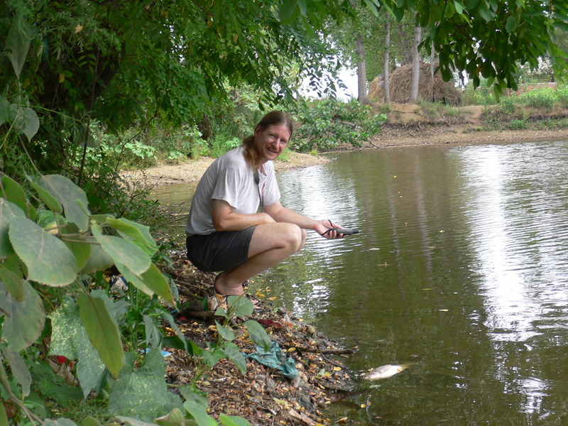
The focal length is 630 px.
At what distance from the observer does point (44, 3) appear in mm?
3162

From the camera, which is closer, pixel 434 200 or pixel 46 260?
pixel 46 260

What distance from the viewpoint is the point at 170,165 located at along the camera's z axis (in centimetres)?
1842

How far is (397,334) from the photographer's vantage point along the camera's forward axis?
13.5 feet

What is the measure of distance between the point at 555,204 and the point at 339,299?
513cm

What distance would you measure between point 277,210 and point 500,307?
5.81 ft

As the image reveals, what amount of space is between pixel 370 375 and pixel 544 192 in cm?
764

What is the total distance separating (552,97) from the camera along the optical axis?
31.8 metres

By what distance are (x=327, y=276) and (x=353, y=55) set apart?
13.7 ft

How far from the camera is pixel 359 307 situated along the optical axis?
4.75m

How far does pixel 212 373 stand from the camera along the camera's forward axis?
3291 mm

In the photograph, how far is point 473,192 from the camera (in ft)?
35.3

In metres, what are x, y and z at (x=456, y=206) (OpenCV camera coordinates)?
(2.54, -0.09, 9.34)

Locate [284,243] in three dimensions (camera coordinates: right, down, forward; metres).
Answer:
(0.00, 0.20, 4.22)

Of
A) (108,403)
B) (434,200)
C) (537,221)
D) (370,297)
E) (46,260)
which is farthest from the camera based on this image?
(434,200)

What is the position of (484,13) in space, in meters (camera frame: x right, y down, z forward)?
(0.97, -0.96, 3.07)

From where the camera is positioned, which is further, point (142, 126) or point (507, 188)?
point (507, 188)

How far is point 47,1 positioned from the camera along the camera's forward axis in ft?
10.6

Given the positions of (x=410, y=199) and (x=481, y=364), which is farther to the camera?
(x=410, y=199)

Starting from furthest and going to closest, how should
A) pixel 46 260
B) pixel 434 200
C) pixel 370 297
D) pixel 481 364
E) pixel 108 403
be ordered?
pixel 434 200
pixel 370 297
pixel 481 364
pixel 108 403
pixel 46 260

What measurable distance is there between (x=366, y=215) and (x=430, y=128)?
2272cm

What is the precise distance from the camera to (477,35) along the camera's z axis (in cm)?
390

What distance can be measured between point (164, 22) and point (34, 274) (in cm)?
417
